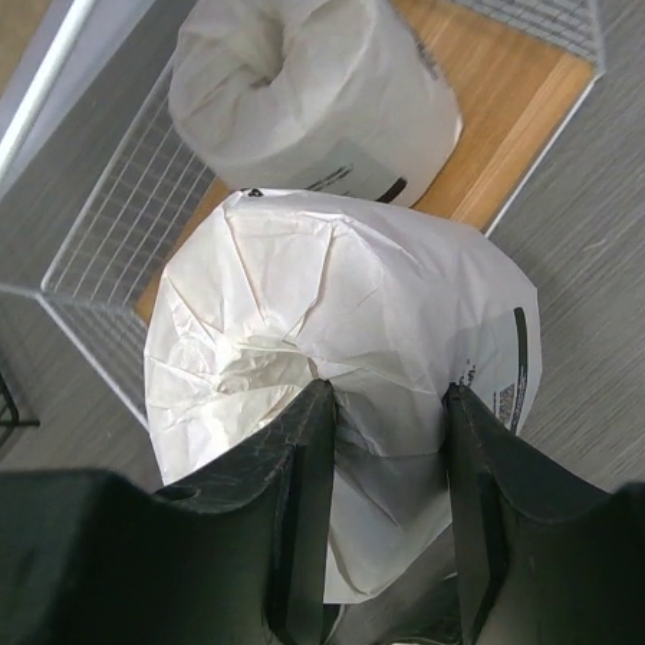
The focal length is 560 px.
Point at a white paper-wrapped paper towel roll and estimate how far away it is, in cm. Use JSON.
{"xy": [305, 88], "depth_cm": 22.6}
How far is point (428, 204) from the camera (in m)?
0.326
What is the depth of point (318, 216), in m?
0.132
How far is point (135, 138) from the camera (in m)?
0.344
